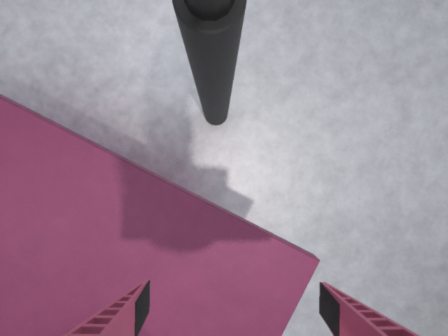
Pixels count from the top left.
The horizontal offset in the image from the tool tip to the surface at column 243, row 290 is 2.2 cm to the right.
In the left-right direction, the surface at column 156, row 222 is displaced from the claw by 8.8 cm to the left.
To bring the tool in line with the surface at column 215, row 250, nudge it left.
